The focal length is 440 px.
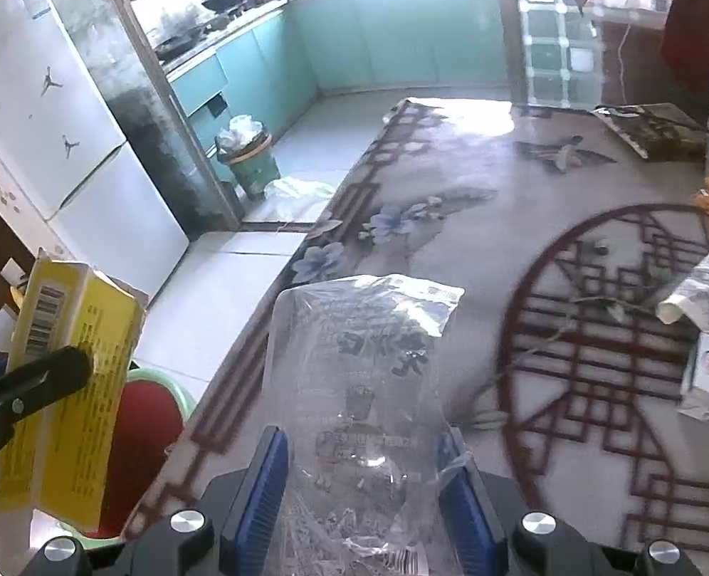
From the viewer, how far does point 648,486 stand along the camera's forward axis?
22.2cm

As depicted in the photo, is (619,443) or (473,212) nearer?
(619,443)

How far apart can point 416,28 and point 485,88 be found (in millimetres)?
545

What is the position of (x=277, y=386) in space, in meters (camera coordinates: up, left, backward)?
(-0.031, 0.025, -0.137)

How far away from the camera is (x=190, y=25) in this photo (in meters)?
2.285

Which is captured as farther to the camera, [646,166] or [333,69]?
[333,69]

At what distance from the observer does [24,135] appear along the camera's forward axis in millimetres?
1124

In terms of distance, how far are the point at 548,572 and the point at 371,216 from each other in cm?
44.7

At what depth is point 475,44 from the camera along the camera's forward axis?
217.9cm

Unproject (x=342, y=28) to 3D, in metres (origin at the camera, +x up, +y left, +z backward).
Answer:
(1.621, 0.078, -2.385)

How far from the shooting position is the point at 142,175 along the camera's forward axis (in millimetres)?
1652

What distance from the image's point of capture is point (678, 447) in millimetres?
231

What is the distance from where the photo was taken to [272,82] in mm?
2355

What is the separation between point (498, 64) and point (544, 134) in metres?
2.097

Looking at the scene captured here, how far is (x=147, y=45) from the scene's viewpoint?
1.324 m

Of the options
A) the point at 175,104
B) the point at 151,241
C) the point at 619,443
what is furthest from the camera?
the point at 151,241

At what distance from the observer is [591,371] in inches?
11.54

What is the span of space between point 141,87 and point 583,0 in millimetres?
1549

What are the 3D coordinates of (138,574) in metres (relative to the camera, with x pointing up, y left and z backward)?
(-0.048, 0.038, -0.057)

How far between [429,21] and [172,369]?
223.8 centimetres

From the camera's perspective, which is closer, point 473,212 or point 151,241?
point 473,212

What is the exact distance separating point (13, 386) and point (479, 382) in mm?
295

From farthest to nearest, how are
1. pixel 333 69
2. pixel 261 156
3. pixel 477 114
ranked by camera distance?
1. pixel 333 69
2. pixel 261 156
3. pixel 477 114
